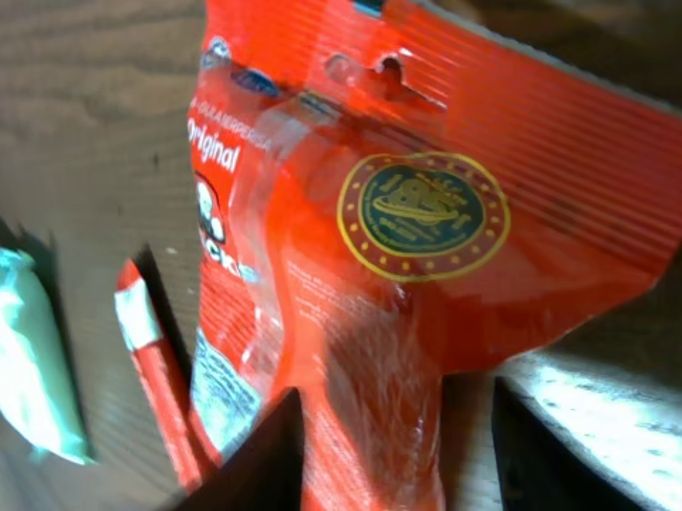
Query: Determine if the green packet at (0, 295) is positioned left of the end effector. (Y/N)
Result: Y.
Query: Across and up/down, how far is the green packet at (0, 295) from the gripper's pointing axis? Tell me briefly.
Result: Go 20 cm to the left and 4 cm down.
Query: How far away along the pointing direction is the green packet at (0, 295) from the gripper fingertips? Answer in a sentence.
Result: The axial distance from the jaws to the green packet at (0, 295) is 13 cm.
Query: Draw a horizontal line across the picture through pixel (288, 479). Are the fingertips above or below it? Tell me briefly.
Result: The fingertips appear above pixel (288, 479) in the picture.
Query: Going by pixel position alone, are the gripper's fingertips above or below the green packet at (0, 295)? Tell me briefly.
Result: The gripper's fingertips appear below the green packet at (0, 295) in the photo.
